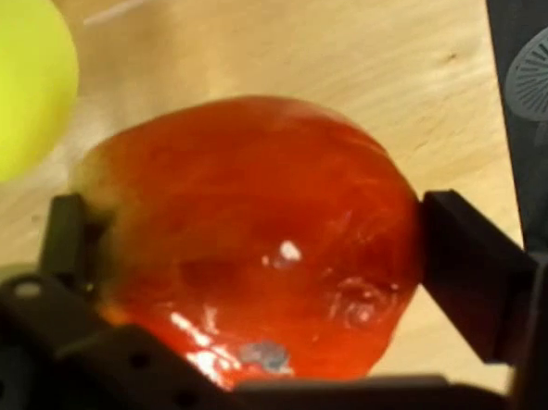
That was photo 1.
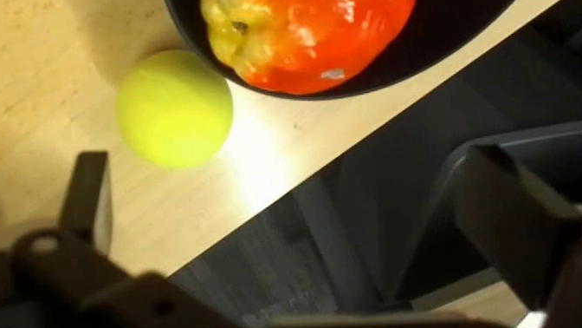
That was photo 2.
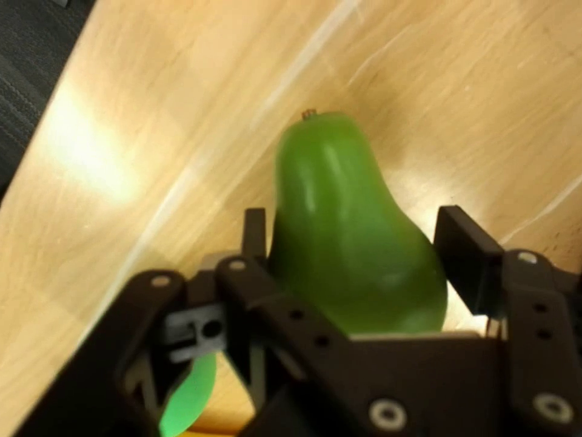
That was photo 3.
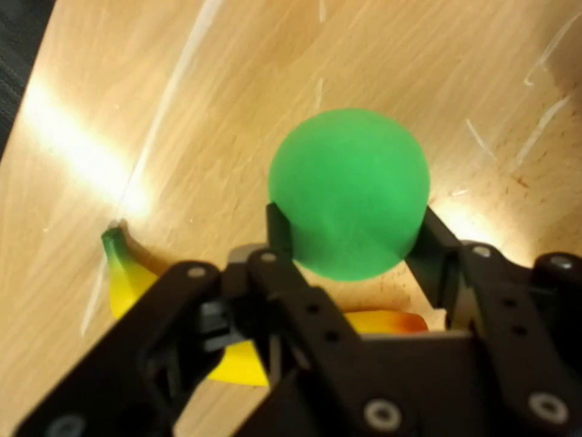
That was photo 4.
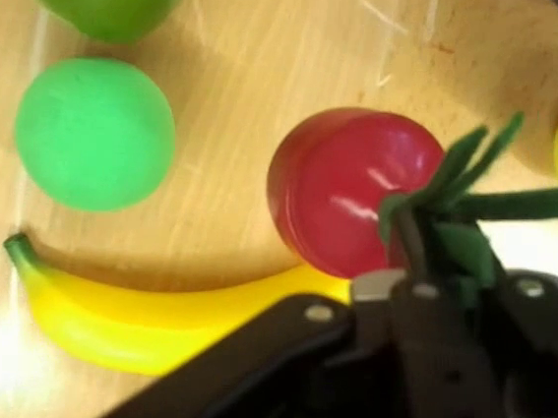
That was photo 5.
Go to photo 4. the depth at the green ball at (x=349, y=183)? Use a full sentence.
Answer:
From the lens, the green ball at (x=349, y=183) is about 14 centimetres away.
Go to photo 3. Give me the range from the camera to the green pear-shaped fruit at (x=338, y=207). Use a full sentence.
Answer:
The scene depth at the green pear-shaped fruit at (x=338, y=207) is 14 centimetres.
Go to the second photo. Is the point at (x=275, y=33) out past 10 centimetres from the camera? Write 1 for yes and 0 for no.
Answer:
1
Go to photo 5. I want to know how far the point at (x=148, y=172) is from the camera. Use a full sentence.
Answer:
As far as I can tell, the point at (x=148, y=172) is 28 centimetres from the camera.
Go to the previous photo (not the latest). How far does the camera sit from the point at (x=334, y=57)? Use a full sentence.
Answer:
The range from the camera to the point at (x=334, y=57) is 20 centimetres.
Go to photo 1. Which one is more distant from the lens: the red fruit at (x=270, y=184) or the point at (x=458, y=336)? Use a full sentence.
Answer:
Given the red fruit at (x=270, y=184) and the point at (x=458, y=336), the farther one from the lens is the point at (x=458, y=336).
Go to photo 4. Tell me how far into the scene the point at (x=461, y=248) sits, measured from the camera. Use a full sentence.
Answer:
The camera sees the point at (x=461, y=248) at a depth of 13 centimetres.
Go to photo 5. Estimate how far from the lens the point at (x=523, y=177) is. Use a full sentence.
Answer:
In camera coordinates, the point at (x=523, y=177) has a depth of 36 centimetres.
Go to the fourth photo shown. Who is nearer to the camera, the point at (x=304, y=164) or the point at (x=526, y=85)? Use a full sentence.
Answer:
Comparing how far the point at (x=304, y=164) and the point at (x=526, y=85) are from the camera, the nearer is the point at (x=304, y=164).
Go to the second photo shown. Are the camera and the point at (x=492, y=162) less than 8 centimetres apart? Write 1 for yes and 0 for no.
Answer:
0
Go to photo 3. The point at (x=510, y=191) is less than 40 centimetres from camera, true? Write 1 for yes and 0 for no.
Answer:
1
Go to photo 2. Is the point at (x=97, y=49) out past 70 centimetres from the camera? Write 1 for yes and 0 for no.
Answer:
0
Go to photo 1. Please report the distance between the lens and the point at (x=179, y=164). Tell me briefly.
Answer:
The point at (x=179, y=164) sits 14 centimetres from the camera.
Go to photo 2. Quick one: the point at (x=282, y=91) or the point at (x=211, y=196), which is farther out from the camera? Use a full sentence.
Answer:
Between the point at (x=211, y=196) and the point at (x=282, y=91), the more distant from the lens is the point at (x=211, y=196).
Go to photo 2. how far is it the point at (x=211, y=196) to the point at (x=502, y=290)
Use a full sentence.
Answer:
The vector from the point at (x=211, y=196) to the point at (x=502, y=290) has a length of 73 centimetres.
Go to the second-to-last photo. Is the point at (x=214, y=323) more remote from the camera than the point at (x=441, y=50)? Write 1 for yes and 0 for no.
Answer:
0
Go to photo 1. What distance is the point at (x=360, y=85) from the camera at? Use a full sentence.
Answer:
Along the camera's viewing axis, the point at (x=360, y=85) is 25 centimetres out.
